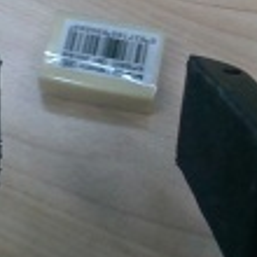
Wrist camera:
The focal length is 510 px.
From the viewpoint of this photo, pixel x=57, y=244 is 0.134m away.
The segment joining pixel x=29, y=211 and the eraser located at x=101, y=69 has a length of 0.043m.
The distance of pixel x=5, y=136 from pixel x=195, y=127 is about 0.061m.
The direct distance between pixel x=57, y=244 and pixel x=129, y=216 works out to 0.020m.
